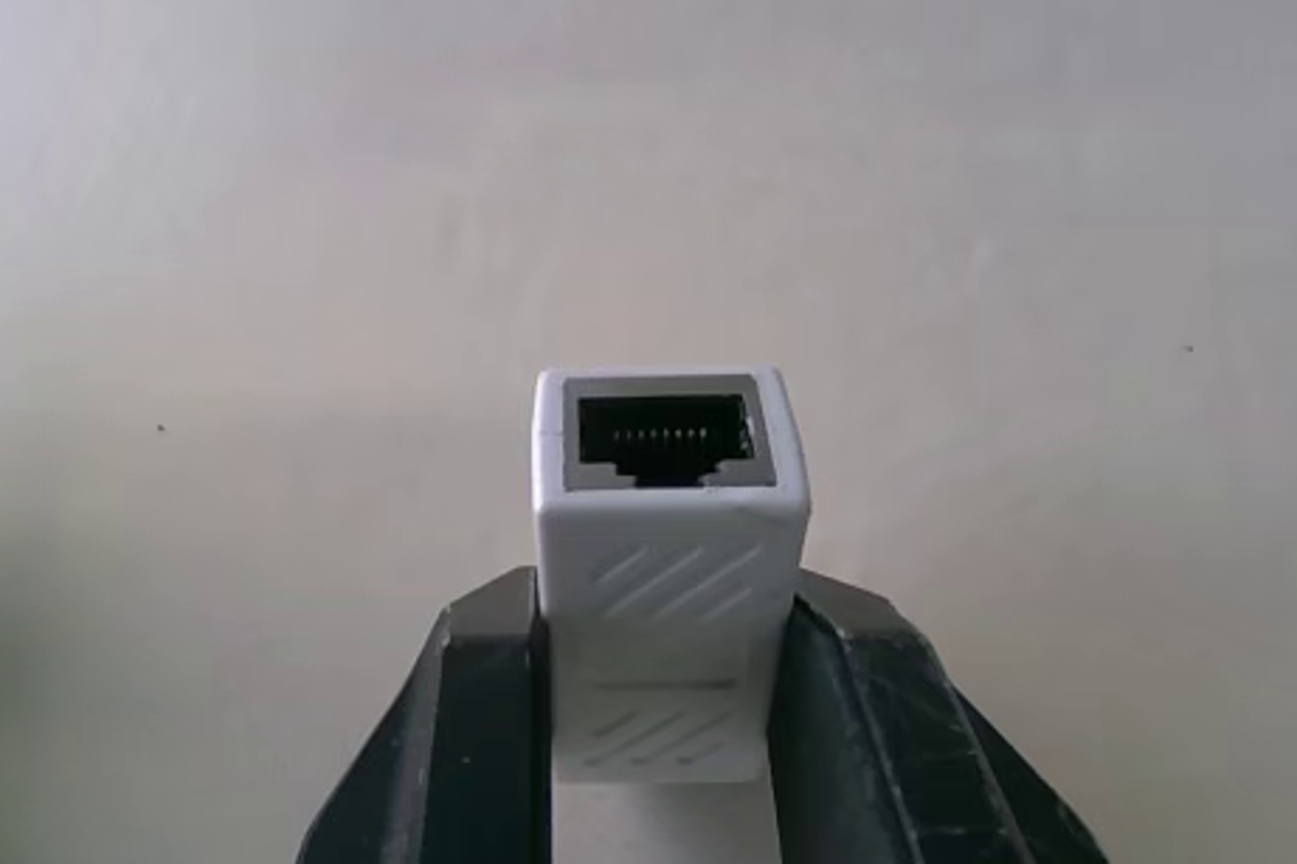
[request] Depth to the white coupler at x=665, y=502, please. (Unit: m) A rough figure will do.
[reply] 0.08 meters.
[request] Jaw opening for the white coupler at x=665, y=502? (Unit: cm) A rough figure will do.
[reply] 2 centimeters.
